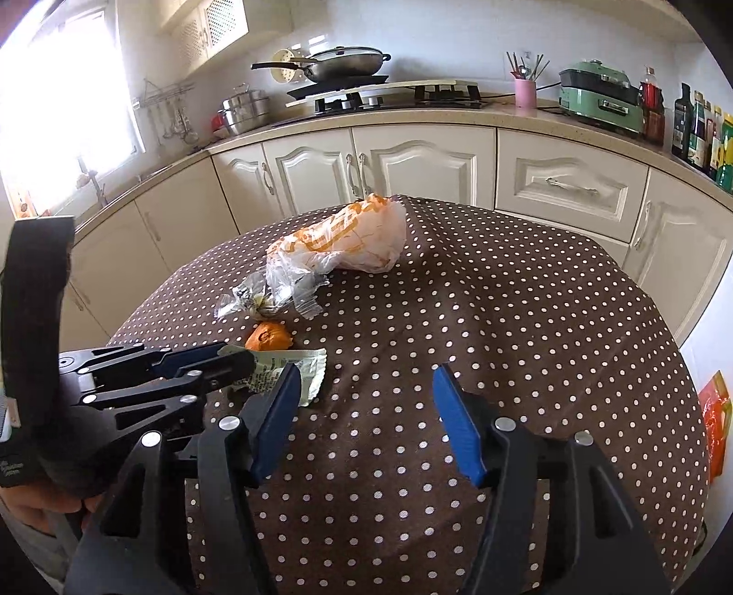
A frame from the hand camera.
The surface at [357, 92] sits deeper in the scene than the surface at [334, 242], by 55 centimeters.
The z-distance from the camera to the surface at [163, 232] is 99 centimeters.
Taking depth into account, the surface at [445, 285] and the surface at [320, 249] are 10 centimeters apart.
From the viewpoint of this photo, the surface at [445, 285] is 21 centimeters away.
